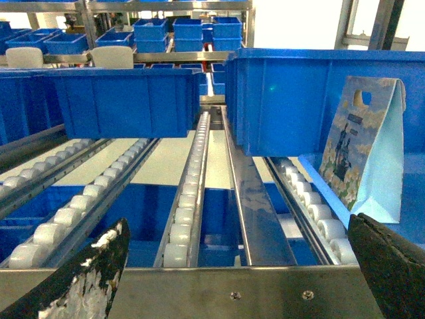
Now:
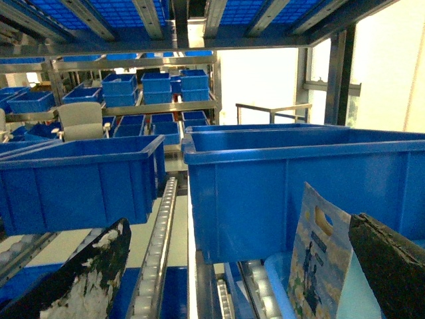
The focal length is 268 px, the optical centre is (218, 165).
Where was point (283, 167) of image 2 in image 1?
[326, 69]
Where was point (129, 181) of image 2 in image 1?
[174, 96]
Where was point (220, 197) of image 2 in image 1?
[265, 93]
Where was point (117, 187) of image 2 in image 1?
[162, 101]
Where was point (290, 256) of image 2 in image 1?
[322, 155]
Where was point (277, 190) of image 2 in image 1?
[318, 91]
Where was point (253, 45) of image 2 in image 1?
out of view
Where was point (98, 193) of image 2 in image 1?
[146, 106]
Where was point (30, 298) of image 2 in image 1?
on the gripper
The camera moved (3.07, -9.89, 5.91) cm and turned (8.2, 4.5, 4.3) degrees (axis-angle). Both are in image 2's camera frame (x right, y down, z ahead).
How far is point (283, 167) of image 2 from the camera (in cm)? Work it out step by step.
Match in image 1: (326, 69)
Lens distortion: small
With the camera's turn undone = (326, 69) rotated by (-8.2, -4.5, -4.3) degrees = (293, 106)
Shift in y = 106 - 167 = -61 px
Pixels from centre = 106 - 165 = -59 px
Depth = (focal length * move down - pixels from centre * move ahead) / shift = (268 * (-9.89) - (-59) * 5.91) / (-61) = (-2650.52 - (-348.69)) / (-61) = -2301.83 / (-61) = 37.7 cm
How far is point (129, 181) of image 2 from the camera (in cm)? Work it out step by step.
Match in image 1: (174, 96)
Lens distortion: small
With the camera's turn undone = (174, 96) rotated by (-8.2, -4.5, -4.3) degrees = (150, 139)
Shift in y = 139 - 181 = -42 px
Pixels from centre = 139 - 165 = -26 px
Depth = (focal length * move down - pixels from centre * move ahead) / shift = (268 * (-9.89) - (-26) * 5.91) / (-42) = (-2650.52 - (-153.66)) / (-42) = -2496.86 / (-42) = 59.4 cm
